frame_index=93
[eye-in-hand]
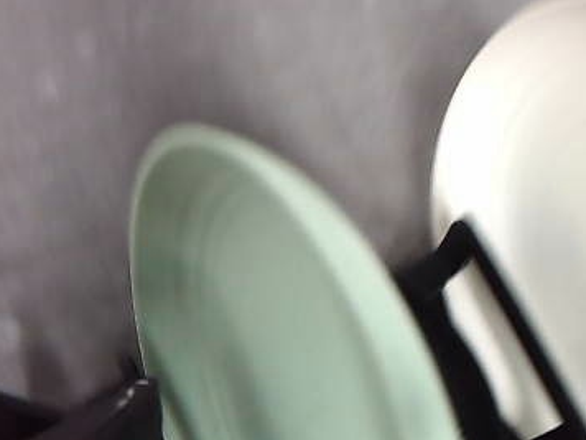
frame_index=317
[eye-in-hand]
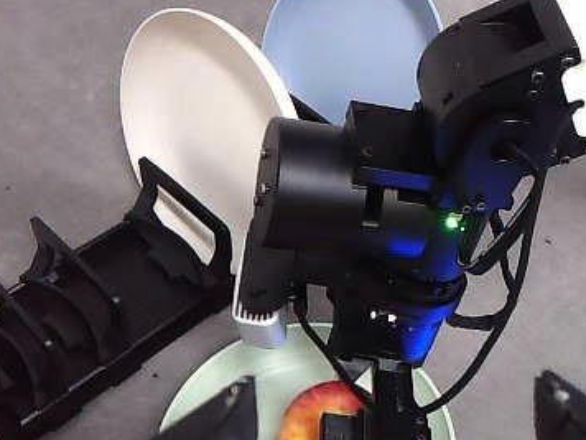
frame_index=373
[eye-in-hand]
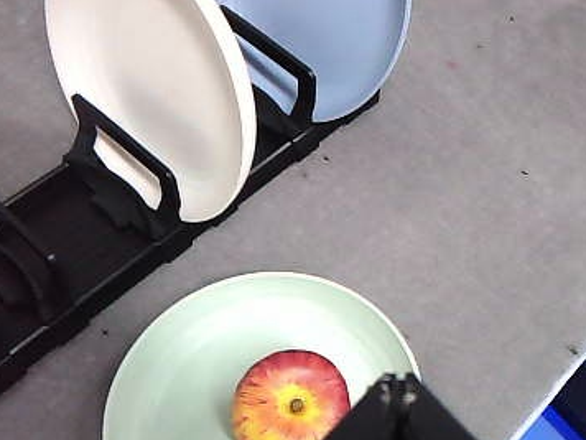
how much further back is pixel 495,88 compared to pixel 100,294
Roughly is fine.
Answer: Around 0.12 m
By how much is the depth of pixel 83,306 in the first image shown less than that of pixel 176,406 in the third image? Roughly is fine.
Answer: 0.14 m
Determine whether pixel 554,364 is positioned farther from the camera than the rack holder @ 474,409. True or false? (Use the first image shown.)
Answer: False
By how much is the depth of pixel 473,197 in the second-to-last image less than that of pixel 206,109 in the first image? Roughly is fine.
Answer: 0.08 m
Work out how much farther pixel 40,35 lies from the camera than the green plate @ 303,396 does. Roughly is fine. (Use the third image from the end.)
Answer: Around 0.19 m
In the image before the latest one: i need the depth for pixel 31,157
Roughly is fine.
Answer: Around 0.72 m
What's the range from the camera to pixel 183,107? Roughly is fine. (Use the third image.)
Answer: Around 0.54 m
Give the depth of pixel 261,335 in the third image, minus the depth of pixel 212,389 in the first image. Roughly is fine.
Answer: 0.24 m
